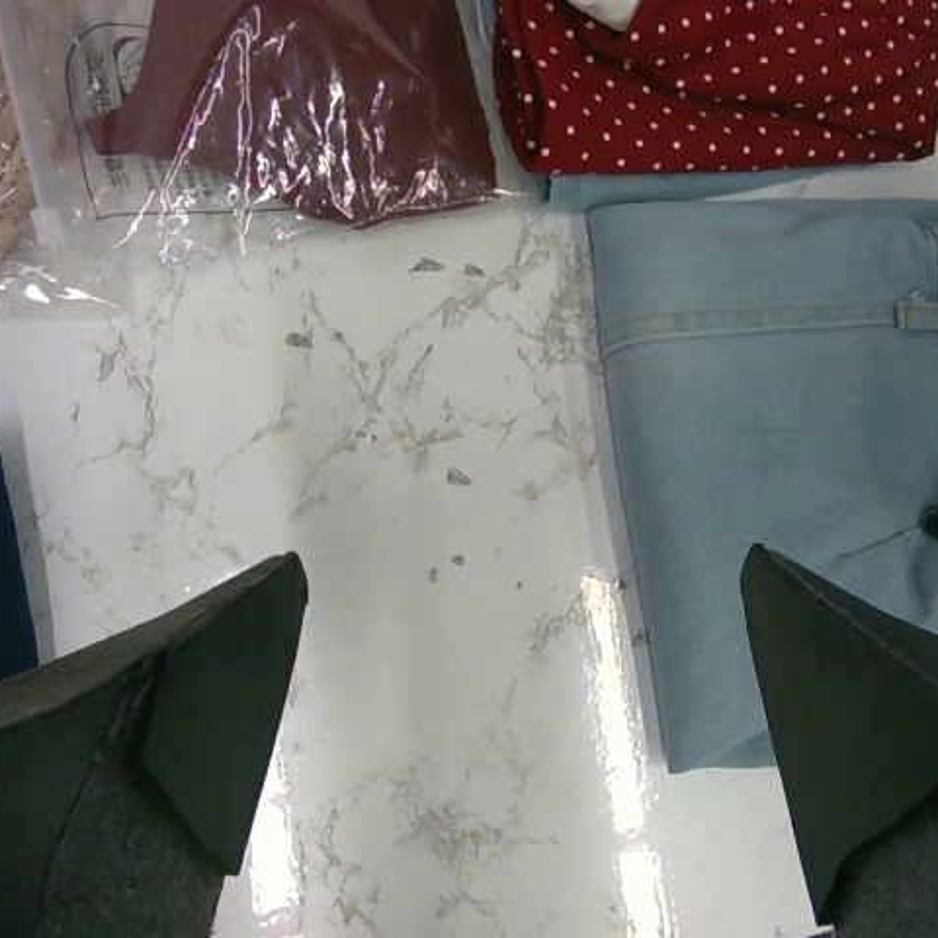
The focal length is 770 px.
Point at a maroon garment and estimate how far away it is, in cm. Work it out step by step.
Position in the image: (337, 106)
Endpoints: (110, 113), (483, 113)
Size in the image = 483 - 110 = 373 px
Real size ≈ 14.2 cm
Depth = focal length × real size / size in the image = 770 × 14.2 / 373 = 29.3 cm
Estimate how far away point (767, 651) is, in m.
0.135
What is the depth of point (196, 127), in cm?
27.7
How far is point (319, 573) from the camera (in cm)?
30.3
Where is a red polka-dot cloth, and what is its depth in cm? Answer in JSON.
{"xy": [710, 86], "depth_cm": 31.5}
